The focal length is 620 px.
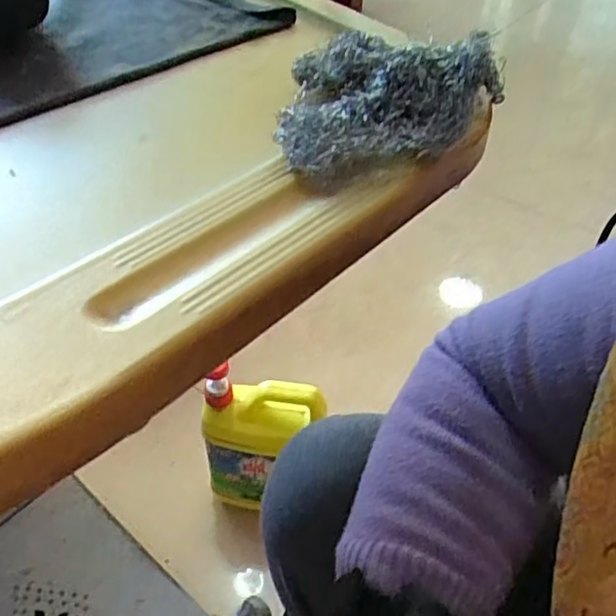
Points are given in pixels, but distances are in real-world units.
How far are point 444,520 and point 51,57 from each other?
28.5 centimetres

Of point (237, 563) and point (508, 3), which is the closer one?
point (237, 563)

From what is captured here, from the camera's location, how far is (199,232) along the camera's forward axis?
183 millimetres

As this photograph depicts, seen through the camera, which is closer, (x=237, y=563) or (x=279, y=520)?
(x=279, y=520)

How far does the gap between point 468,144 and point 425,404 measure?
0.545 feet

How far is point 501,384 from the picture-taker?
1.078ft

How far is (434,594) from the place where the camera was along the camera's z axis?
0.950 ft

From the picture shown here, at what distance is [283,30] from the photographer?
30.7 centimetres

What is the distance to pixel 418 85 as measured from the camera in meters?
0.215

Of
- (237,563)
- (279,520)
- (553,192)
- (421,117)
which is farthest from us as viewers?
(553,192)

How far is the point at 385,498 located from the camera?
32.4 cm

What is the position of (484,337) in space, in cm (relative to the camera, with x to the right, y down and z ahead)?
(9.7, 1.6, 34.3)

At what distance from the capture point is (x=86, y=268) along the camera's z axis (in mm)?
170

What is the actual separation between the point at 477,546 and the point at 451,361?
10.3 cm

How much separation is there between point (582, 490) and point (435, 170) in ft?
0.429

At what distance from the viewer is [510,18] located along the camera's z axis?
259.2 cm

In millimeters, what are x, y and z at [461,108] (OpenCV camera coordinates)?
(52, -68, 211)

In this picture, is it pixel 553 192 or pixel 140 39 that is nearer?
pixel 140 39

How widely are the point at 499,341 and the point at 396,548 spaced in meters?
0.120

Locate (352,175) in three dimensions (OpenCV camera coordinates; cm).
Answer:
(1.4, -4.3, 20.1)

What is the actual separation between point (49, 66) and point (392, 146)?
16.7 centimetres

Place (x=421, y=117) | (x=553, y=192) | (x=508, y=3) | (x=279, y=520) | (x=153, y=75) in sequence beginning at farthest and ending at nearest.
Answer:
(x=508, y=3) > (x=553, y=192) > (x=279, y=520) > (x=153, y=75) > (x=421, y=117)

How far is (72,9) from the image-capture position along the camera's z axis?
0.304 meters
